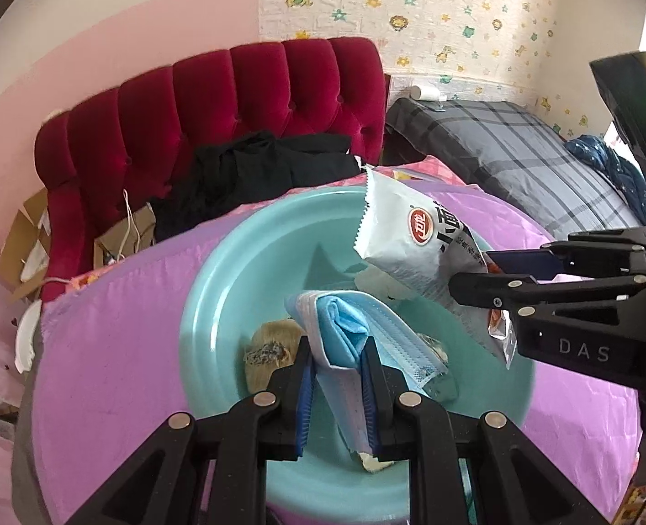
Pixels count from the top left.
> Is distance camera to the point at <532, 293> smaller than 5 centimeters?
Nope
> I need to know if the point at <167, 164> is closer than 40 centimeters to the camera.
Nope
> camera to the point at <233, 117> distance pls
~75.9 centimeters
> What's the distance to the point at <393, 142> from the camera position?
~119.4 centimeters
